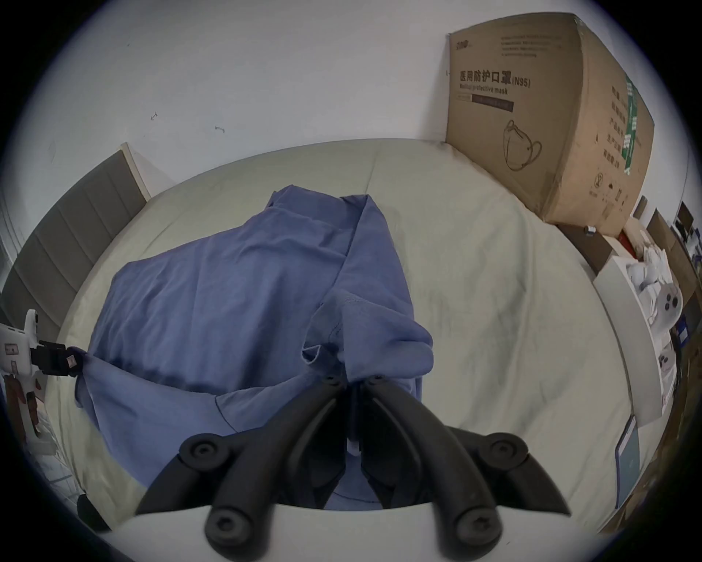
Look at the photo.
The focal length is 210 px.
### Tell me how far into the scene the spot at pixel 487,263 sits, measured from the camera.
approximately 22.4 centimetres

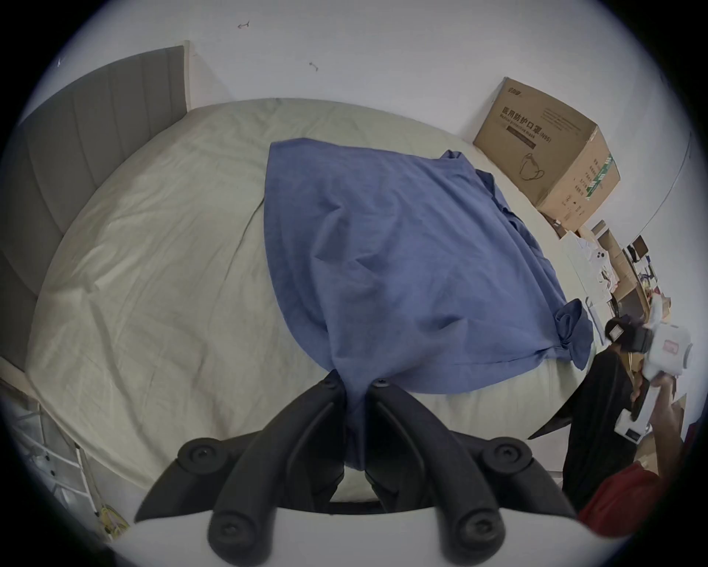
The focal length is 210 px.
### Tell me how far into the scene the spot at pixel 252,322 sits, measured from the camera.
approximately 17.5 centimetres

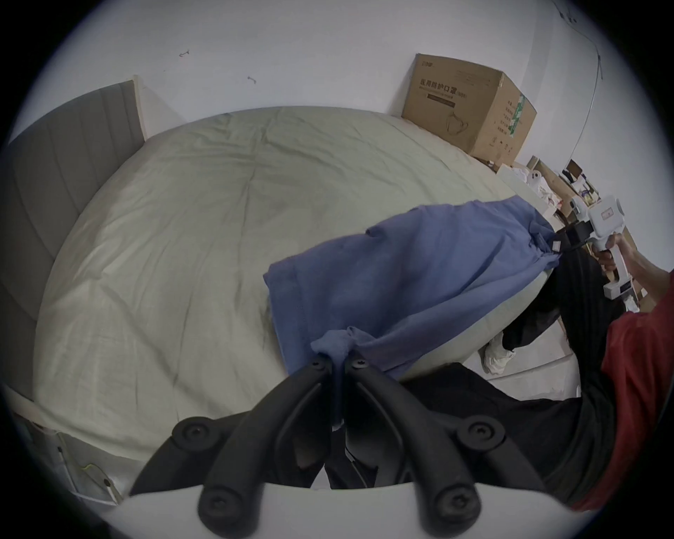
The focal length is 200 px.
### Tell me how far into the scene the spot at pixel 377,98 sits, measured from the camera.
approximately 88.8 centimetres

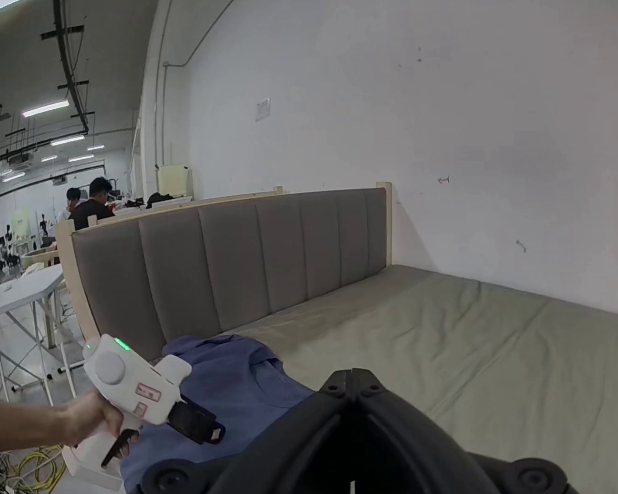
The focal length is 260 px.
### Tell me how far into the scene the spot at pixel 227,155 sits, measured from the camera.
approximately 243.9 centimetres

